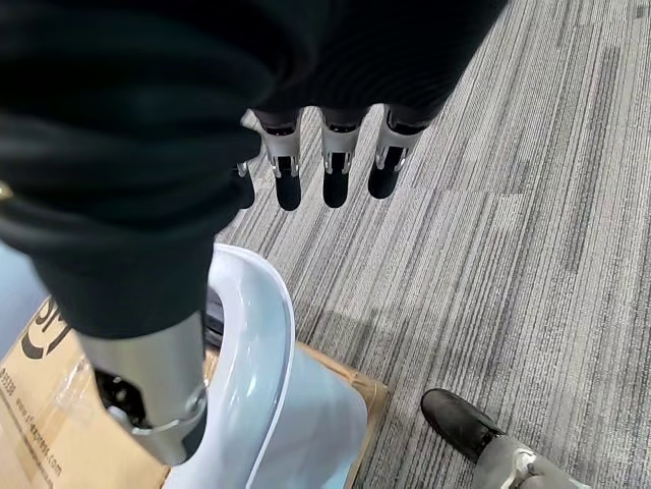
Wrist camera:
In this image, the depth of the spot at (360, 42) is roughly 6.3 cm.
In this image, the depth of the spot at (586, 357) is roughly 49.6 cm.
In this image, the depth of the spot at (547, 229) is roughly 58.4 cm.
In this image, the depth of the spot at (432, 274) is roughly 62.8 cm.
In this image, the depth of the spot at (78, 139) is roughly 4.4 cm.
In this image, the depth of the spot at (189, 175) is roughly 5.3 cm.
